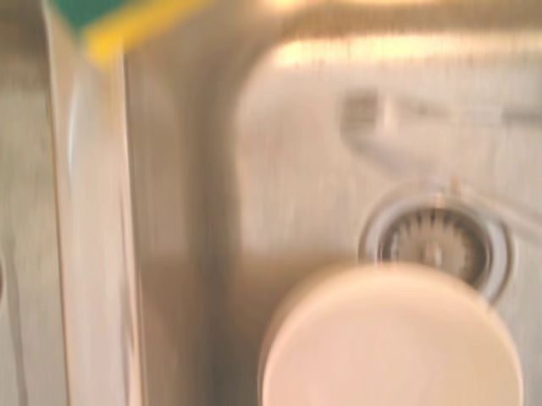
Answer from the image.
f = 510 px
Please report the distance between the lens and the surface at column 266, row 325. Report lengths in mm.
The z-distance from the camera to the surface at column 266, row 325 is 410 mm.
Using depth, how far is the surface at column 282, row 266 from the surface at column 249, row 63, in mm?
From the surface at column 282, row 266 to the surface at column 249, row 63 it is 164 mm.
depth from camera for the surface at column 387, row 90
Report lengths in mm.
The camera depth at the surface at column 387, row 90 is 405 mm.
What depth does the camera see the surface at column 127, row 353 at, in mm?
The distance between the camera and the surface at column 127, row 353 comes out to 406 mm.
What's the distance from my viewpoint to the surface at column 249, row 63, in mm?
The distance from the camera to the surface at column 249, row 63 is 401 mm.
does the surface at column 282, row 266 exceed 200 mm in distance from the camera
yes
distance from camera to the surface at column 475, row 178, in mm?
The surface at column 475, row 178 sits 410 mm from the camera.
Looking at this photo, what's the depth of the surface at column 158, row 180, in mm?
The distance between the lens and the surface at column 158, row 180 is 402 mm.
